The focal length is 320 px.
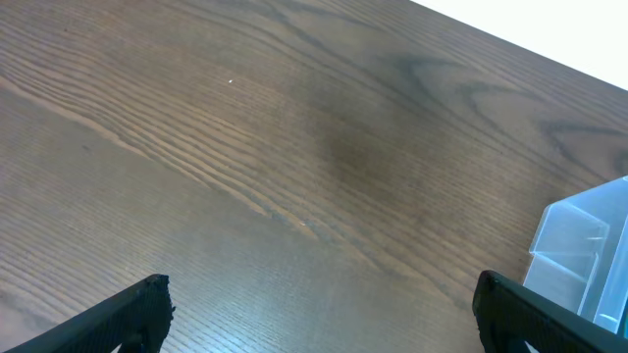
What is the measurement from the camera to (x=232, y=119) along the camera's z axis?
1.259 ft

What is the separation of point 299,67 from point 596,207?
385 mm

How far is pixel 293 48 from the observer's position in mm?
411

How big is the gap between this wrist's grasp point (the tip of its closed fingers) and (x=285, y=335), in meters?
0.27

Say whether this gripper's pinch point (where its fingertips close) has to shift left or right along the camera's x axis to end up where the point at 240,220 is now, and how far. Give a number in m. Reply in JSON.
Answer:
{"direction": "left", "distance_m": 0.082}

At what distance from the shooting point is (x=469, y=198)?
0.37 m

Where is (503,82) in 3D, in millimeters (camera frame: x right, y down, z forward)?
(244, -123, 410)

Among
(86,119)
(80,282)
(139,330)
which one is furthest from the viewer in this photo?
(86,119)

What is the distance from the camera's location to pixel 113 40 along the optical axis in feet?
1.32

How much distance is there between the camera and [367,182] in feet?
1.22

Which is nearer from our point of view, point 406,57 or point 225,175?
point 225,175

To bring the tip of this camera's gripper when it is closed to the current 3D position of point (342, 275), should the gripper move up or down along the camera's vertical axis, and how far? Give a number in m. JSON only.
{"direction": "down", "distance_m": 0.072}

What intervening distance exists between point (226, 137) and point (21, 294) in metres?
0.27

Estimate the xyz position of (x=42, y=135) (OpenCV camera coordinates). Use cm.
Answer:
(-32.0, -4.9, 36.9)

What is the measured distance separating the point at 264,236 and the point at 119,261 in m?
0.16

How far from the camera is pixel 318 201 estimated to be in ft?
1.19

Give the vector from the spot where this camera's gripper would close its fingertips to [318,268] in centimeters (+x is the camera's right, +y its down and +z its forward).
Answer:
(0.4, 6.5, 25.0)

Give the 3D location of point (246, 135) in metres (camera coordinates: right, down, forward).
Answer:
(-0.082, -0.049, 0.379)

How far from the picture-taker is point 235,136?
14.89 inches

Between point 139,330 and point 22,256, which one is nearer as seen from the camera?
point 139,330

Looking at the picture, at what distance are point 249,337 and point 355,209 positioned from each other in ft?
0.57

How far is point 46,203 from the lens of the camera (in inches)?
13.81

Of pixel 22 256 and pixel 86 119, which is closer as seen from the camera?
pixel 22 256

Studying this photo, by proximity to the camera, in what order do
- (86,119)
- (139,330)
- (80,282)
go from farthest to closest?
1. (86,119)
2. (80,282)
3. (139,330)

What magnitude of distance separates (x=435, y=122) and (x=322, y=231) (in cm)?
19.4

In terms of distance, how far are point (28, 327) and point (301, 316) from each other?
0.906ft

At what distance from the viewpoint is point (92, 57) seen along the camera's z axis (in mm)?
397
